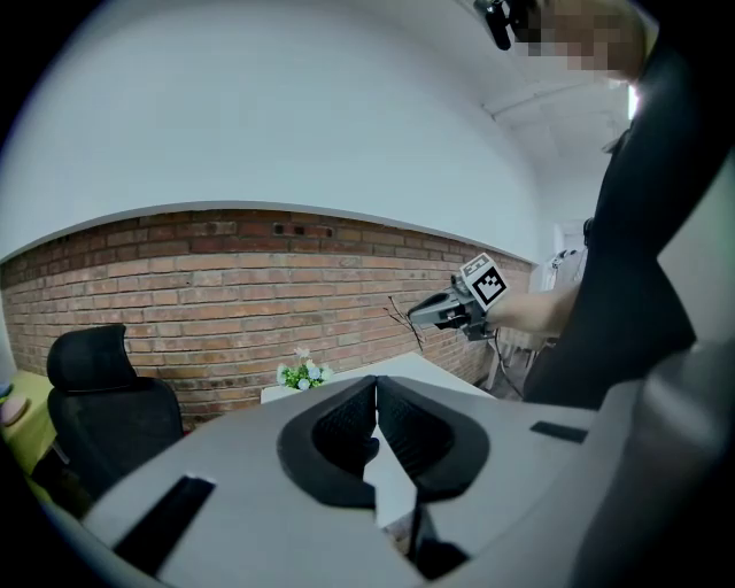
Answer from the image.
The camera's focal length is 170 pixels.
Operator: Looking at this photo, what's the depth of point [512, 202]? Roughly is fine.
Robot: About 127 centimetres.
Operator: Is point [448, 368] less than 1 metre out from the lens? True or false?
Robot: False.
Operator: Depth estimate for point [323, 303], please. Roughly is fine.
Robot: About 71 centimetres.
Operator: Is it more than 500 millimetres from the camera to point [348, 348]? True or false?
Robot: True.
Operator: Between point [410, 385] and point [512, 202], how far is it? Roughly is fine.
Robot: About 201 centimetres.
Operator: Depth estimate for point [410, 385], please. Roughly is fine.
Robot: About 9 centimetres.
